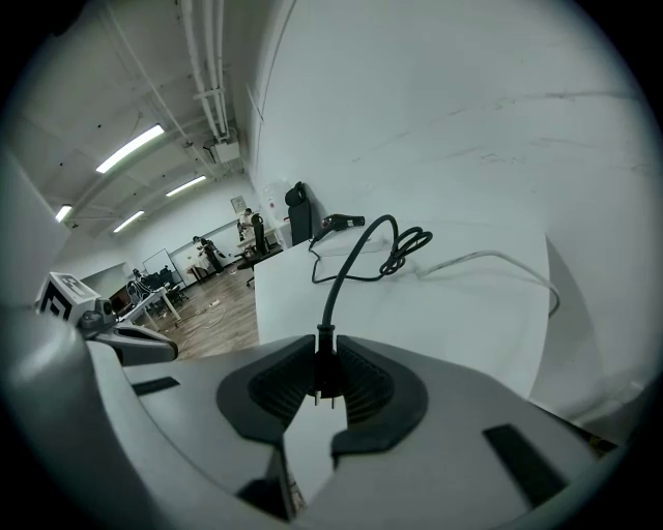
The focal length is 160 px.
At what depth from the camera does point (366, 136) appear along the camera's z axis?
0.527 m

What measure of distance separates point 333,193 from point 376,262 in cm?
73.8

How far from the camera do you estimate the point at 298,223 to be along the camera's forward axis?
138.4 centimetres

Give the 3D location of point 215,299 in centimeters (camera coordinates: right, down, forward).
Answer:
(-227.9, 77.4, 271.8)

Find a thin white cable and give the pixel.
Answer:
(493, 254)

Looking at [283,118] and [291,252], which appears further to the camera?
[283,118]

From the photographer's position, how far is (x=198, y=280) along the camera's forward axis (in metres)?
4.286

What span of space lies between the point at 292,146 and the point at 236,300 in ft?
7.926

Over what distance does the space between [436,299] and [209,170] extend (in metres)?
5.374

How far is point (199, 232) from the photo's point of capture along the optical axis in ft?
13.345

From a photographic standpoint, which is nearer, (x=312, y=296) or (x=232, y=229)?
(x=312, y=296)

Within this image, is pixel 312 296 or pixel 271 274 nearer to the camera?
pixel 312 296

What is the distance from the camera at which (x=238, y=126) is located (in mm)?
2462

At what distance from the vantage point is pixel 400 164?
475mm

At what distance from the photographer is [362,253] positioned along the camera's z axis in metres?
0.445

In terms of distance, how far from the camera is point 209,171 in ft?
11.404

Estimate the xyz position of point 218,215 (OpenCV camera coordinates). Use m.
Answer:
(-3.489, -1.438, 4.232)

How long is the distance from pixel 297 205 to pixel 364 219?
2.700 feet

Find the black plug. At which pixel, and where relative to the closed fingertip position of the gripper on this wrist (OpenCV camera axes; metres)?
[323,370], offset (0.003, 0.027, -0.005)
